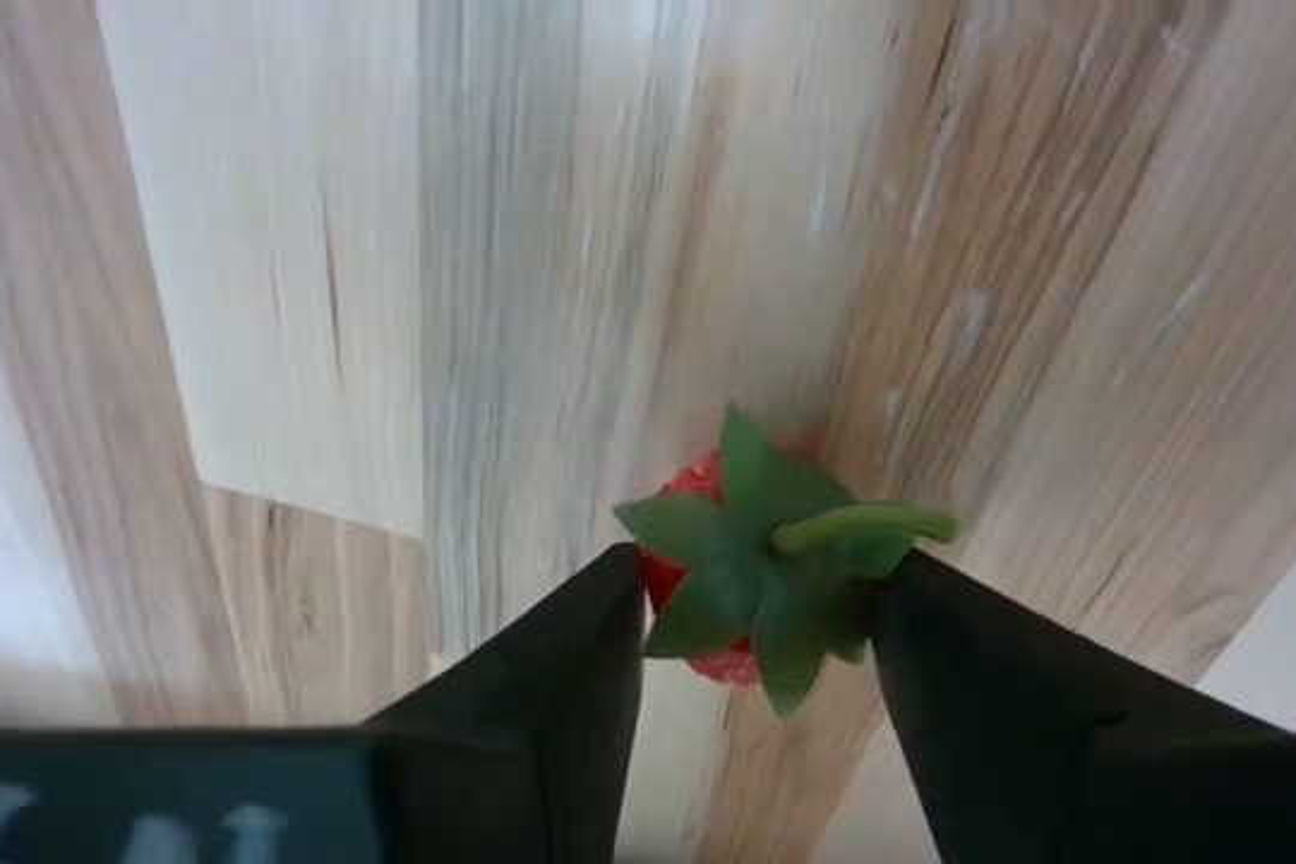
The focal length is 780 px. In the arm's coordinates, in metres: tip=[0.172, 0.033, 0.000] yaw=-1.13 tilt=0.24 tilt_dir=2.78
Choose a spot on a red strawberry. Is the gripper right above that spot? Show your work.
Red strawberry: at (728, 668)
Where the gripper would land: (751, 576)
Offset right in the picture ≈ -0.002 m
Offset up in the picture ≈ -0.007 m
Picture right, in the arm's axes = (cos(yaw), sin(yaw)) = (cos(-1.13), sin(-1.13)) = (0.427, -0.904)
Picture up, in the arm's axes = (-sin(yaw), cos(yaw)) = (0.904, 0.427)
Move = offset right · picture right + offset up · picture up = -0.002 · (0.427, -0.904) + (-0.007) · (0.904, 0.427) = (-0.007, -0.001) m
Goal = tip + move = (0.172, 0.033) + (-0.007, -0.001) = (0.165, 0.032) m
Distance to move = √((-0.007)² + (-0.001)²) = 0.007 m
Lined up (within 0.02 m)? 0.007 < 0.02, so yes
